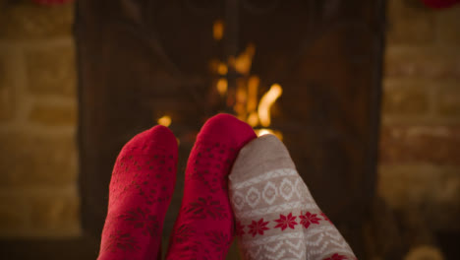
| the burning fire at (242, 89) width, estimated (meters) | 0.32 |
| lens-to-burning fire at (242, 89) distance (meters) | 1.77 |
